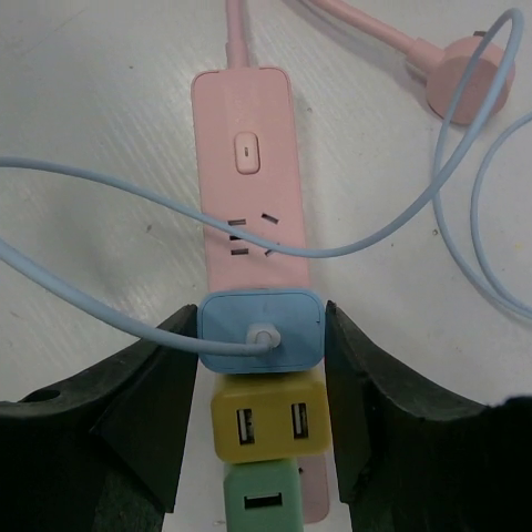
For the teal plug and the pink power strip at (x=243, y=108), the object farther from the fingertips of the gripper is the pink power strip.
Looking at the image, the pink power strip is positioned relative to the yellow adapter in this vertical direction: up.
